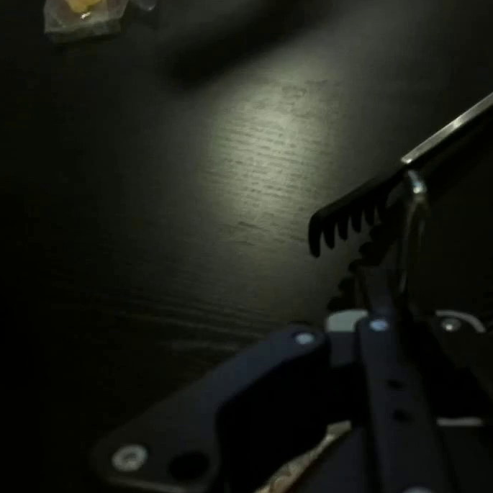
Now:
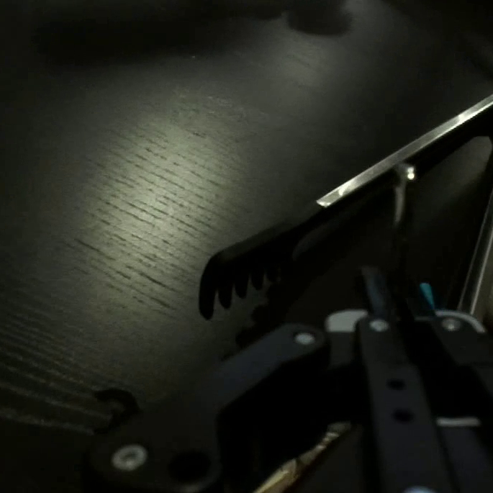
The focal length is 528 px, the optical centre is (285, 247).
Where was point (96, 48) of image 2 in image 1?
[208, 63]
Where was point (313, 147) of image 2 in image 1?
[400, 97]
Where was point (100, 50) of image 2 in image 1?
[212, 64]
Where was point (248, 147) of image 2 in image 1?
[346, 112]
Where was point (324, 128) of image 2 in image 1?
[407, 76]
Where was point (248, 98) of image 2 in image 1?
[337, 69]
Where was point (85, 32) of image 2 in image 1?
[197, 52]
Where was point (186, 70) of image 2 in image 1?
[282, 60]
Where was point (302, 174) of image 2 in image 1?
[396, 124]
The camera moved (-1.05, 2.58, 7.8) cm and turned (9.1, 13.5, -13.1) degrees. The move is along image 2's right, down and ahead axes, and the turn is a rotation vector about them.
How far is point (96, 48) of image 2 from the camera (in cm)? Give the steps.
Same point in image 1: (208, 63)
Lens distortion: small
With the camera's turn undone = (208, 63) rotated by (-9.1, -13.5, 13.1) degrees = (117, 118)
Disparity in y = 118 - 48 = 70 px
Pixels from centre = 118 - 247 = -129 px
Depth = (focal length × move down - pixels from centre × move ahead) / disparity = (528 × 2.58 - (-129) × 7.8) / 70 = (1362.24 - (-1006.2)) / 70 = 2368.44 / 70 = 33.8 cm
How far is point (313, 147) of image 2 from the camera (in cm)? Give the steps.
Same point in image 1: (400, 97)
Lens distortion: small
With the camera's turn undone = (400, 97) rotated by (-9.1, -13.5, 13.1) degrees = (293, 201)
Disparity in y = 201 - 147 = 54 px
Pixels from centre = 201 - 247 = -46 px
Depth = (focal length × move down - pixels from centre × move ahead) / disparity = (528 × 2.58 - (-46) × 7.8) / 54 = (1362.24 - (-358.8)) / 54 = 1721.04 / 54 = 31.9 cm
